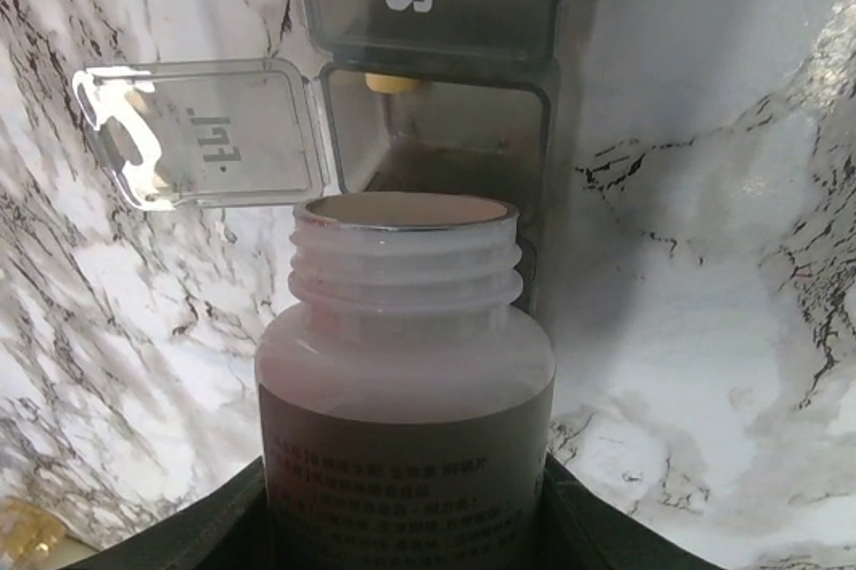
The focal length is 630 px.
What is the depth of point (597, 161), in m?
0.122
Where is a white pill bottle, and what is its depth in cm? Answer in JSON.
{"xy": [404, 379], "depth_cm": 8.8}
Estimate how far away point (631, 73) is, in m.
0.107
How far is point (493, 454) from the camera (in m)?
0.094
